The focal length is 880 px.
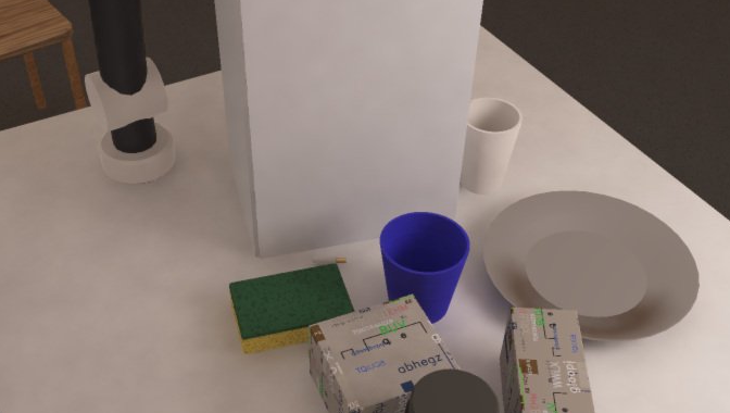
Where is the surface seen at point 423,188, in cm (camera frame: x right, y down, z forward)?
(6.3, -1.9, 95.3)

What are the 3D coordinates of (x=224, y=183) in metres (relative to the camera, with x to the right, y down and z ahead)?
(-0.169, -0.028, 1.049)

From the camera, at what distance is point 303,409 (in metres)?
0.811

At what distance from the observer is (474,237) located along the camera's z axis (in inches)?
38.98

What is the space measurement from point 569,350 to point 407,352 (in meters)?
0.142

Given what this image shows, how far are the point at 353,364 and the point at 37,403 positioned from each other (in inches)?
11.88

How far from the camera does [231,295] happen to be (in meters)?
0.876

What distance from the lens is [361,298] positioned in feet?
3.006

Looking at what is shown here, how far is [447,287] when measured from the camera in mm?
850

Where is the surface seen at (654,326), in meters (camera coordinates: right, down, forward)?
(0.285, 0.118, 0.873)

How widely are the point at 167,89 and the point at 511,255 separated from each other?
534 millimetres

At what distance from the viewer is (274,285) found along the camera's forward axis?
0.887m

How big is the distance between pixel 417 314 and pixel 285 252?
210mm

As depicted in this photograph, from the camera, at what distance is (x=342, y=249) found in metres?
0.970

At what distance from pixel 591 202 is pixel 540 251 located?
3.73 inches

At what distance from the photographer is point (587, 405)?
73.0cm

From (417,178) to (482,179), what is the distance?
0.117 m

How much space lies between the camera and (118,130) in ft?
3.320
